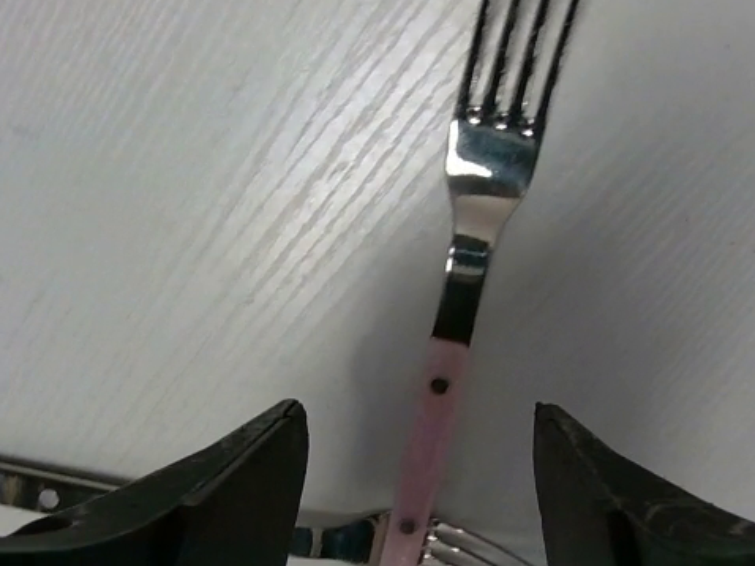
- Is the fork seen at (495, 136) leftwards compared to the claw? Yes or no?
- no
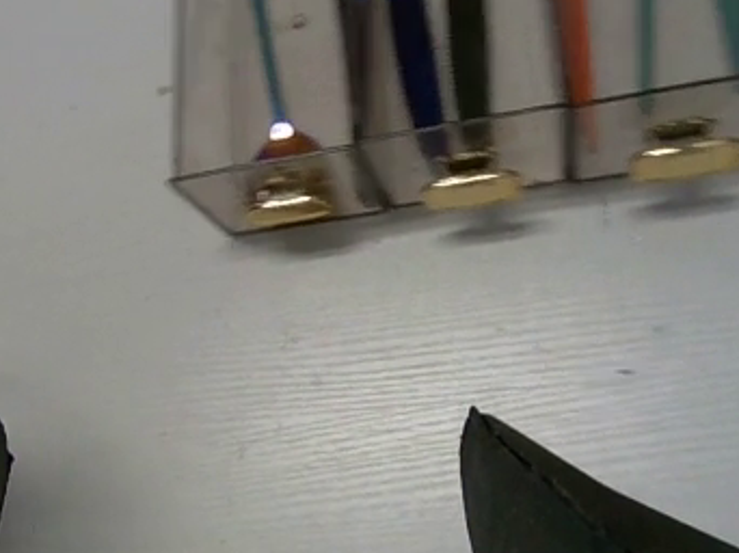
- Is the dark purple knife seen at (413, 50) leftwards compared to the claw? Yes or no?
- no
